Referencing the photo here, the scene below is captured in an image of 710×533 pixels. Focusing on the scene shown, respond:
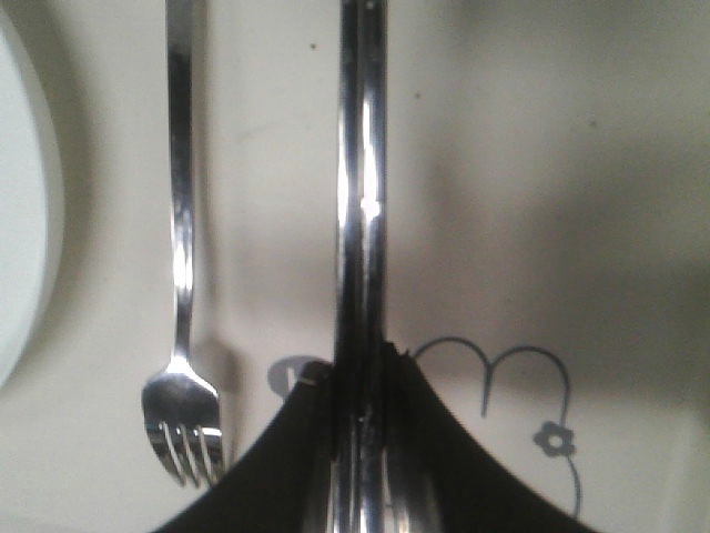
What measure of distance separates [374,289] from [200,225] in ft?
0.23

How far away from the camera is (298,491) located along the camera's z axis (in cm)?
7.0

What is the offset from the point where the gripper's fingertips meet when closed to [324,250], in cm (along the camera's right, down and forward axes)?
(-1.1, -3.3, 4.3)

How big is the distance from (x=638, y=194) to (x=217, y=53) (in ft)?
0.39

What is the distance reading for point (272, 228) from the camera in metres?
0.16

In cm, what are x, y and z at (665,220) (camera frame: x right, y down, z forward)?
(8.3, -0.9, 14.5)

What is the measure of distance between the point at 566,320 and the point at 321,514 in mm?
96

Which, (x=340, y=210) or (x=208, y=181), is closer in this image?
(x=340, y=210)

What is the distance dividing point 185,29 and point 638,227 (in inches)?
5.23

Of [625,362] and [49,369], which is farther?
[49,369]

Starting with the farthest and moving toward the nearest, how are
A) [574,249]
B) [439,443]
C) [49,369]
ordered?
[49,369], [574,249], [439,443]

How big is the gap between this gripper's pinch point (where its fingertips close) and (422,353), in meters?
0.05

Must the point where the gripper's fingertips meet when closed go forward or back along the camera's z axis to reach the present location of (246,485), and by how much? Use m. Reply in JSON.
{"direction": "back", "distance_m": 0.045}

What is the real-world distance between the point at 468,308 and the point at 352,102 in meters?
0.07

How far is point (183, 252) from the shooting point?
16.4 cm

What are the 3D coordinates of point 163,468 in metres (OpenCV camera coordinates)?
(-0.062, 0.071, 0.182)

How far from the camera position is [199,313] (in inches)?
6.65

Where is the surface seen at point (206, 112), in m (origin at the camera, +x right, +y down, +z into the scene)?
(-0.041, -0.040, 0.156)

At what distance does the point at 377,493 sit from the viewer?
115 millimetres

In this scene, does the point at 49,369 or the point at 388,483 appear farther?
the point at 49,369

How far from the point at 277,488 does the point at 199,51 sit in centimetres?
12.4

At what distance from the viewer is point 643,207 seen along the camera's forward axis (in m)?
0.14

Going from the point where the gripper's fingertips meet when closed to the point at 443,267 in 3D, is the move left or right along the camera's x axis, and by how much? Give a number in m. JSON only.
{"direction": "right", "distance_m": 0.023}

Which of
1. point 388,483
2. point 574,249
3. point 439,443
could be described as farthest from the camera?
point 574,249

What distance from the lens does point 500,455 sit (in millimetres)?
164

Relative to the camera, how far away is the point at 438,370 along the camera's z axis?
16.2 centimetres

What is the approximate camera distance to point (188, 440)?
0.17 metres
